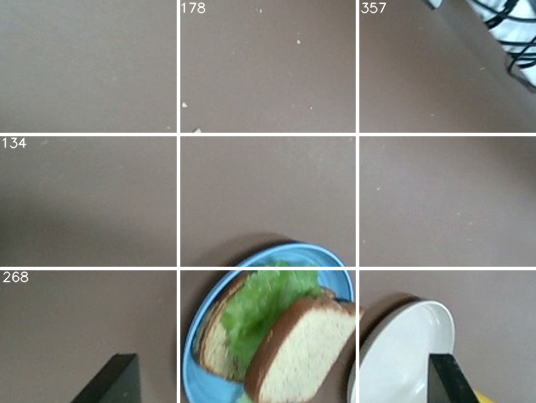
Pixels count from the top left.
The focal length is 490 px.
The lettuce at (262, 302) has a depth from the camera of 46.9 centimeters.
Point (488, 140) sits 64.6 centimeters from the camera.
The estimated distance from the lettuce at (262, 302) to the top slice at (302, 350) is 6.0 centimeters.
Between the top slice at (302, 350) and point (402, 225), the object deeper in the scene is point (402, 225).
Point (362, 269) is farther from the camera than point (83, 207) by 19.9 centimeters.
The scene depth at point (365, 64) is 48.5 centimeters.
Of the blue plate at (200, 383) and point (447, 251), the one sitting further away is point (447, 251).
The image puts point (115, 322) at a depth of 42.2 centimeters.
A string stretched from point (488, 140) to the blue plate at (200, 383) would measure 47.9 centimeters.
